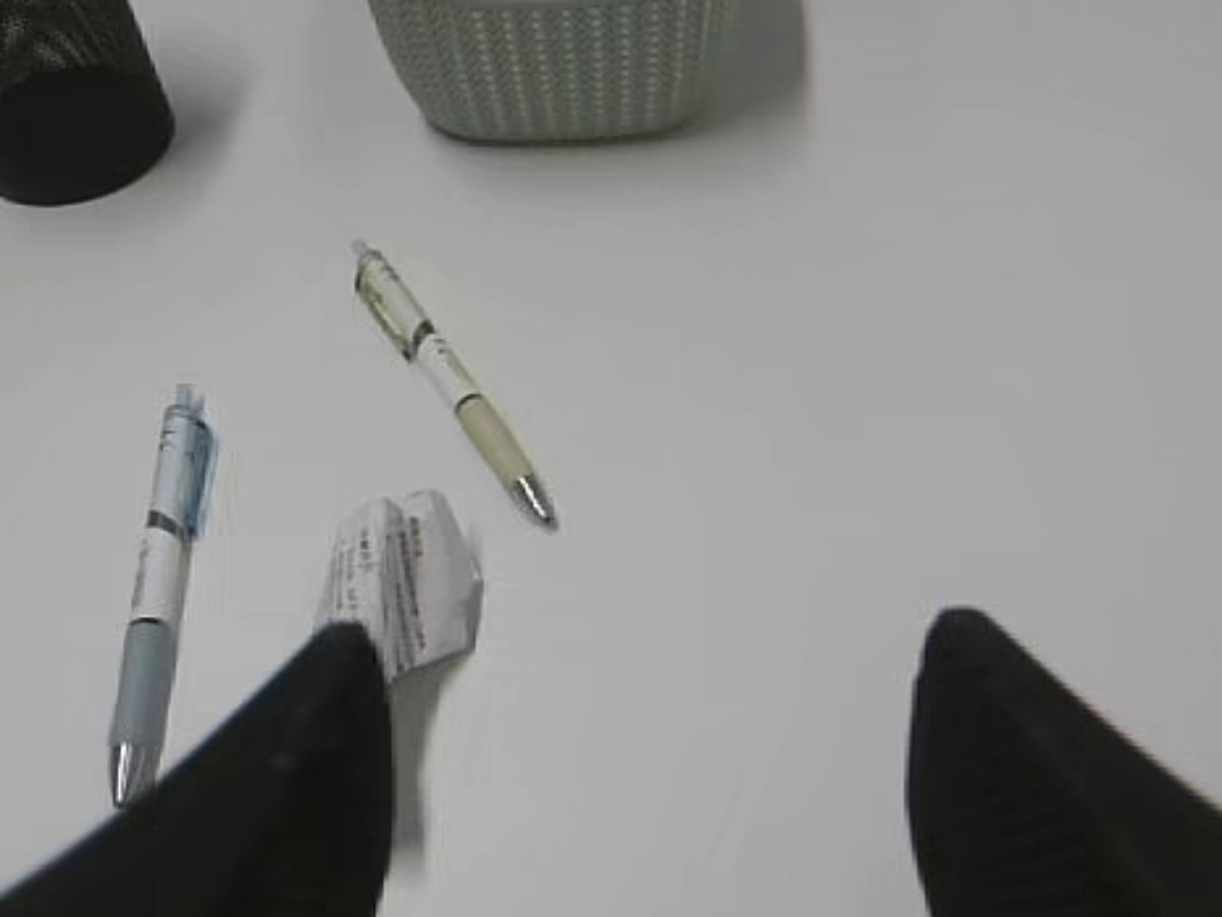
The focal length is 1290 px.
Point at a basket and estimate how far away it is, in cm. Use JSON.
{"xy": [553, 1], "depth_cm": 44.7}
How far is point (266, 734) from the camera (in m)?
0.095
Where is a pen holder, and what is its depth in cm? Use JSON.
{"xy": [64, 53], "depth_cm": 45.8}
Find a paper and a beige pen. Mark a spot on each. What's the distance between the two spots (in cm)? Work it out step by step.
Paper: pixel (403, 560), depth: about 36.1 cm
Beige pen: pixel (384, 295), depth: about 45.7 cm
Difference across the image: about 8.9 cm
Depth difference = 45.7 - 36.1 = 9.6 cm
Distance = sqrt(difference across the image^2 + depth difference^2) = sqrt(8.9^2 + 9.6^2) = 13.1 cm
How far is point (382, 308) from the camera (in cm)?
45.6
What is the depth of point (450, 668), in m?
0.374
